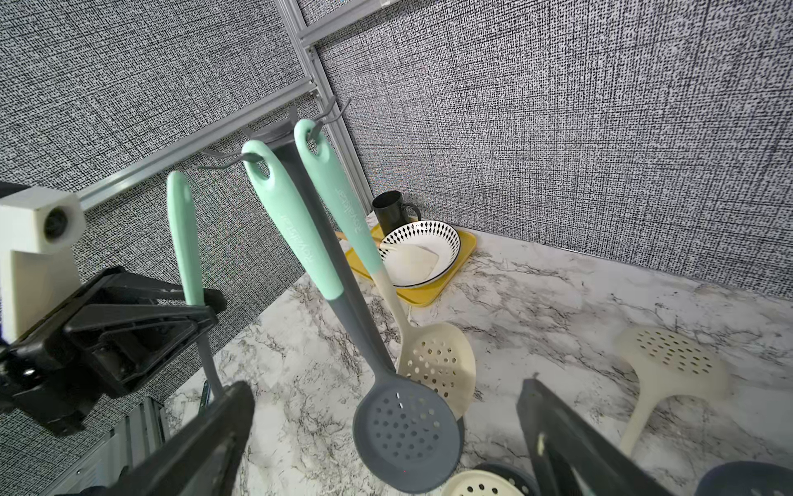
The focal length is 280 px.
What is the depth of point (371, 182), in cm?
92.3
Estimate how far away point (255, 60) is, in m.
0.669
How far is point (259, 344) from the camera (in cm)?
64.9
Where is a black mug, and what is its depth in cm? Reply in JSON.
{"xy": [389, 207], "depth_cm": 71.1}
